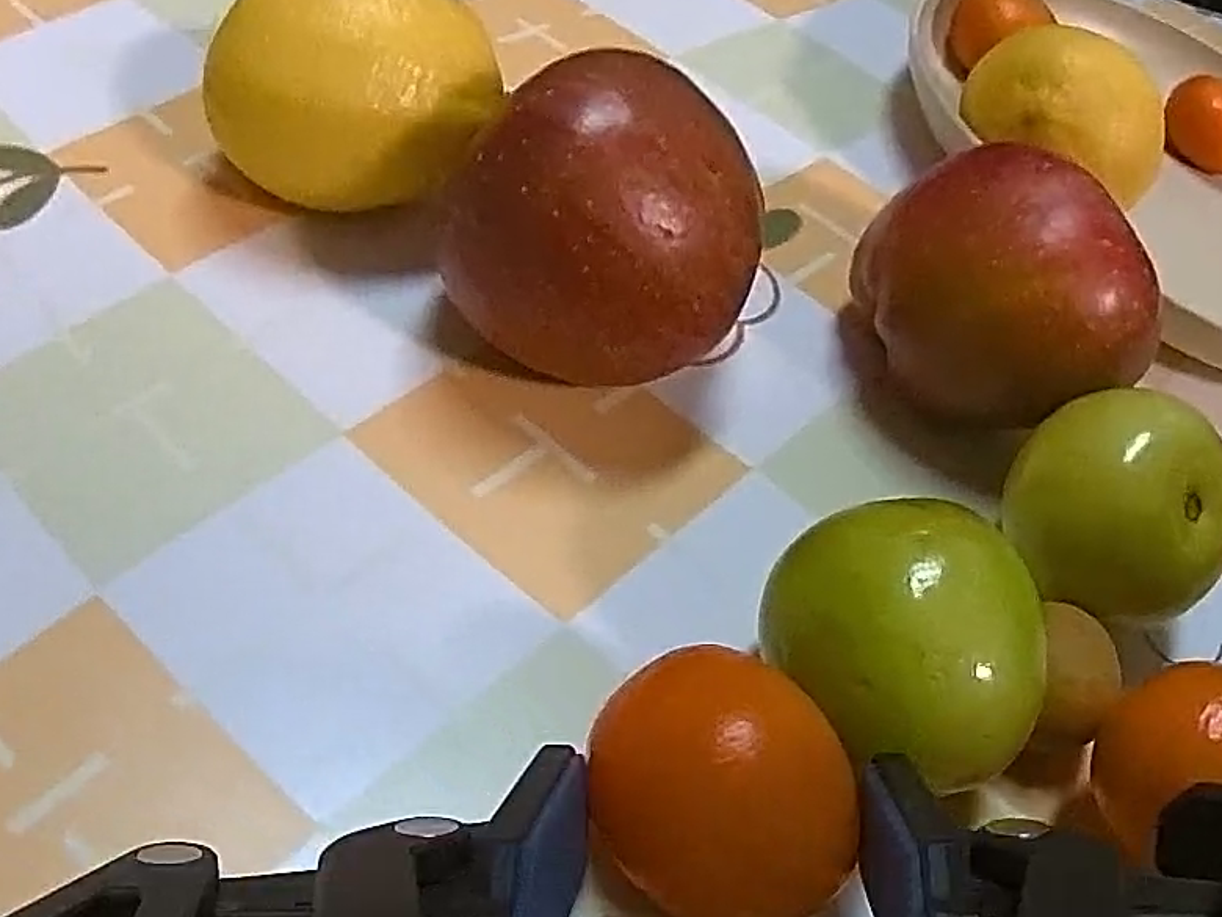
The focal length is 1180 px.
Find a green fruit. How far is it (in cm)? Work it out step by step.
Location: (900, 612)
Edges: (819, 522), (1017, 751)
Apparent span = sqrt((1017 - 819)^2 + (751 - 522)^2) = 303 px
True span ≈ 4.7 cm
Depth = focal length * true span / apparent span = 1180 * 4.7 / 303 = 18.3 cm
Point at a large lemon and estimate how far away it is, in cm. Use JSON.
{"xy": [351, 80], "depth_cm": 21.0}
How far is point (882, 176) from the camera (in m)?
0.318
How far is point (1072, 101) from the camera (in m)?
0.276
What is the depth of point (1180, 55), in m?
0.402
